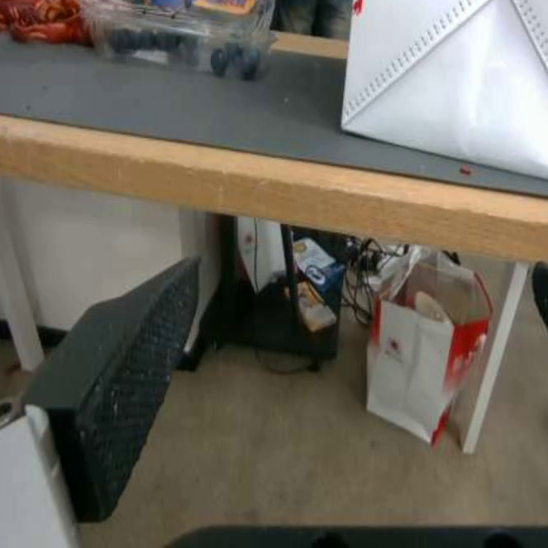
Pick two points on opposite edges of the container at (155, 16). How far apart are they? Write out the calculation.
Physical size ~ 20.5 cm
Endpoints: (84, 16), (271, 16)
Apparent size = 271 - 84 = 187 px
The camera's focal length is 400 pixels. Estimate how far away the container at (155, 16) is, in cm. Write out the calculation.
Depth = focal length * physical size / apparent size = 400 * 20.5 / 187 = 43.9 cm
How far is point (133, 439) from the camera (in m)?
0.082
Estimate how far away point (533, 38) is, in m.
0.266
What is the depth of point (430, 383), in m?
1.084
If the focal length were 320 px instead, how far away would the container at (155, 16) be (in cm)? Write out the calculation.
Depth = focal length * physical size / apparent size = 320 * 20.5 / 187 = 35.1 cm
